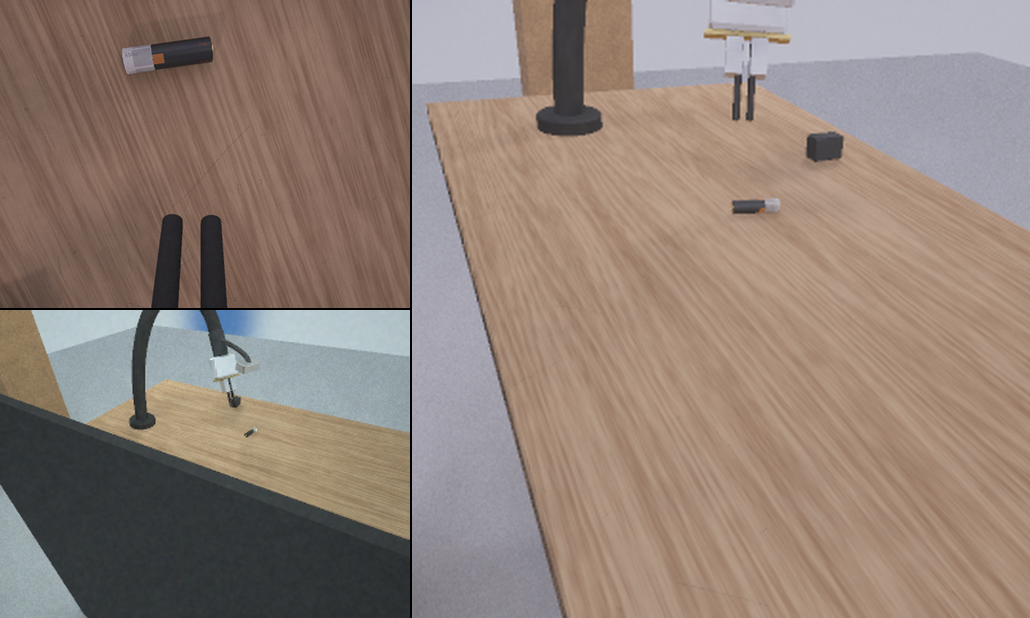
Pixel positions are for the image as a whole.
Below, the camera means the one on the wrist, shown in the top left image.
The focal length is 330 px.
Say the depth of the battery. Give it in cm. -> 18.1 centimeters
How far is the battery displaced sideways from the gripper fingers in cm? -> 1.4 centimeters left
